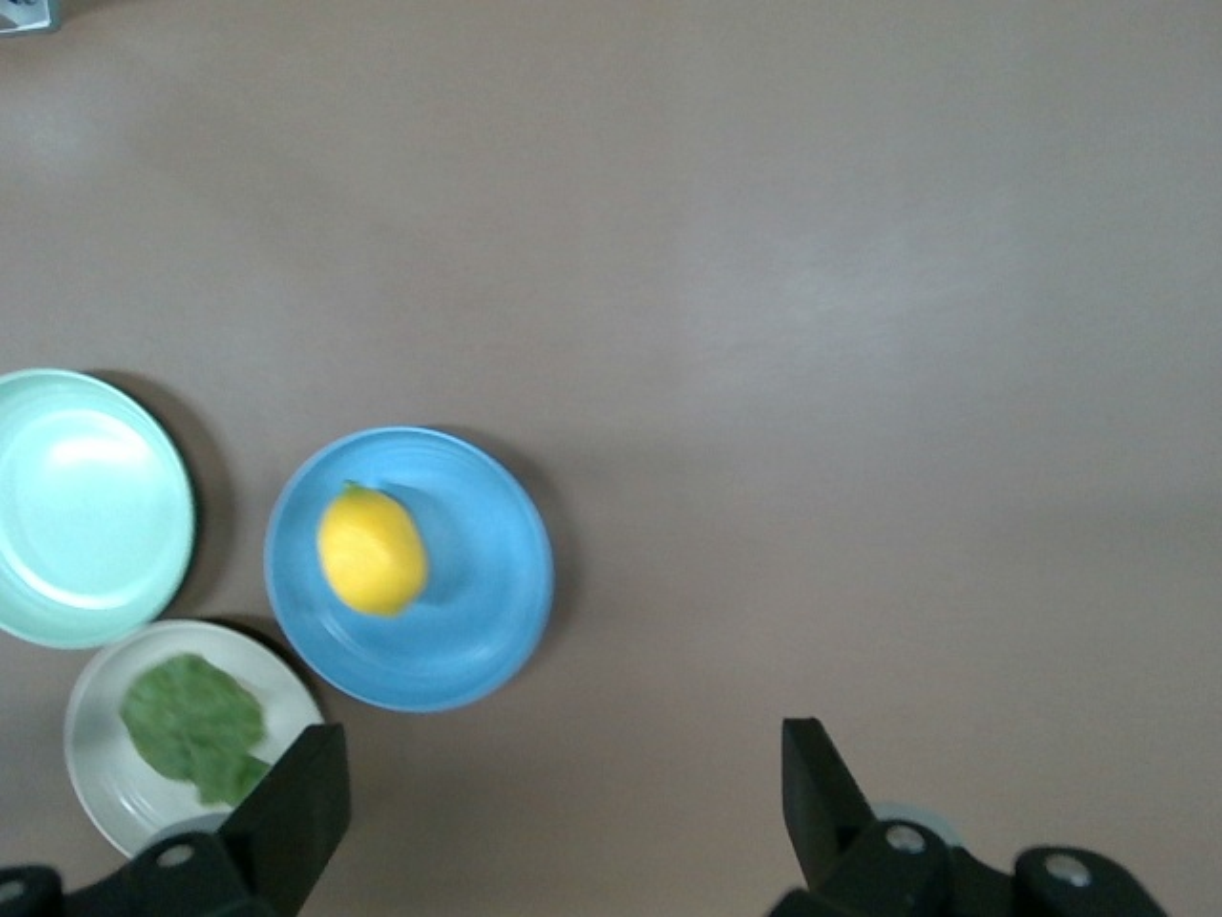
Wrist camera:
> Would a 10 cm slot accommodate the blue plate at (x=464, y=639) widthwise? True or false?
false
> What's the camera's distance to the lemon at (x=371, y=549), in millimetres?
465 mm
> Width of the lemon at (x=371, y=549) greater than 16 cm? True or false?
false
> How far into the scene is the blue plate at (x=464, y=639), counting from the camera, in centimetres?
51.9 cm
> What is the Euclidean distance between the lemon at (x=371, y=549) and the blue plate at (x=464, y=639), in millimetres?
100 mm
